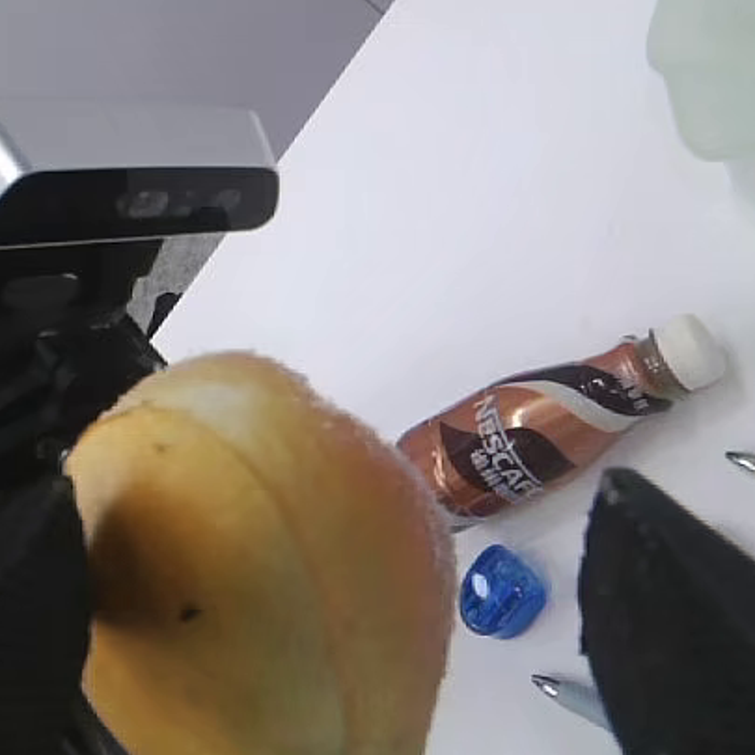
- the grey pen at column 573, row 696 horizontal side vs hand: Right
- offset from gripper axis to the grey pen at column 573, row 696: 11.2 centimeters to the right; 25.7 centimeters down
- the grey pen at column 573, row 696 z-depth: 41.3 centimeters
